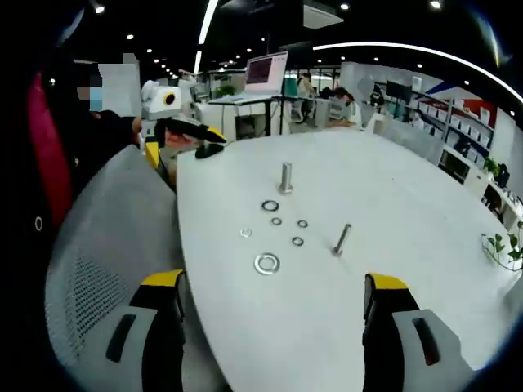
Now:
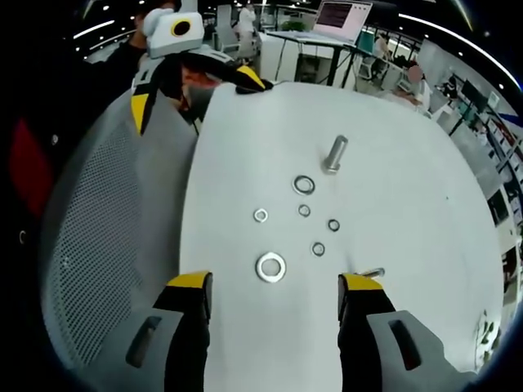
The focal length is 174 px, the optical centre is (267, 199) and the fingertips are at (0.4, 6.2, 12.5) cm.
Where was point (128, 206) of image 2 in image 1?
[130, 233]
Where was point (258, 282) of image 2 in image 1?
[261, 275]
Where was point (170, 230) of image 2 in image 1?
[172, 250]
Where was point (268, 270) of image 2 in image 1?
[265, 266]
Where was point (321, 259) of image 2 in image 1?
[302, 247]
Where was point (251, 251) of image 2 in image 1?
[247, 256]
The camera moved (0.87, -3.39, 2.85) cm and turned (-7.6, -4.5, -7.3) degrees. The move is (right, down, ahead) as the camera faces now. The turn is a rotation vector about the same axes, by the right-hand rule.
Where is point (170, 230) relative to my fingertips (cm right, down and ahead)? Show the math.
Same point in image 1: (172, 250)
Lens distortion: noticeable, but triangulation still works here
Without the rotation = (172, 250) rotated by (7.6, 4.5, 7.3) degrees = (187, 214)
Shift in x = 187 - 170 = 17 px
Pixels from centre = 187 - 267 = -80 px
Depth = (focal length × move right - pixels from centre × move ahead) / shift = (174 × 0.87 - (-80) × 2.85) / 17 = (151.38 - (-228)) / 17 = 379.38 / 17 = 22.3 cm
Right of the camera ≈ -14.2 cm
Down from the camera ≈ 4.5 cm
From the fingertips = (right, down, depth) - fingertips = (-14.2, 4.5, 22.3) - (0.4, 6.2, 12.5) = (-14.6, -1.7, 9.8) cm
Would the fingertips close on that exact spot? no
